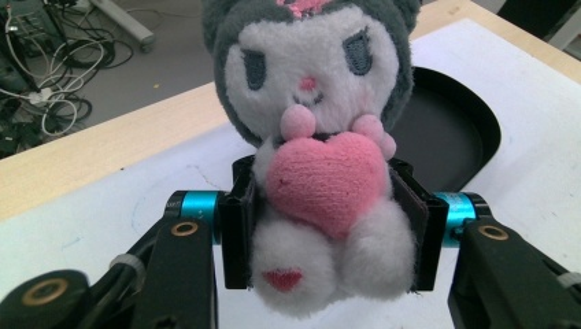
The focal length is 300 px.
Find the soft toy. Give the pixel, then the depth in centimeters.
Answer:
(322,170), 5.9 centimeters

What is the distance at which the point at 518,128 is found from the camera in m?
0.37

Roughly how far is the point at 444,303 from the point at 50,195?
0.36 m

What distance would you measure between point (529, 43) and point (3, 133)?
1.50 metres

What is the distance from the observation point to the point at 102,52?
1.33m

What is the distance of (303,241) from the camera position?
0.214 ft

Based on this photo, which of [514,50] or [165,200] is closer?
[165,200]

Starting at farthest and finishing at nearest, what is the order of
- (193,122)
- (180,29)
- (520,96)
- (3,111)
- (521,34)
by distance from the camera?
(180,29)
(3,111)
(521,34)
(520,96)
(193,122)

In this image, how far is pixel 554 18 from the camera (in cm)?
155.3

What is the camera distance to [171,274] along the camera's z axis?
5.5 cm

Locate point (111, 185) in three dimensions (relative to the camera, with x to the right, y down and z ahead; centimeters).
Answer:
(-16.1, 1.9, 26.6)

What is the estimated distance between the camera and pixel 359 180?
0.201ft

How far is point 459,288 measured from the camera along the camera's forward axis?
7.2 centimetres

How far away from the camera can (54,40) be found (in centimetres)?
126.7

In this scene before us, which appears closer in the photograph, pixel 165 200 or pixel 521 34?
pixel 165 200

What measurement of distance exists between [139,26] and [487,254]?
1.65m

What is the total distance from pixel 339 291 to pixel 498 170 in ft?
1.12

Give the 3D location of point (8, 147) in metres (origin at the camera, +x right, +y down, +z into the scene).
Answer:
(-0.960, -0.058, 1.005)
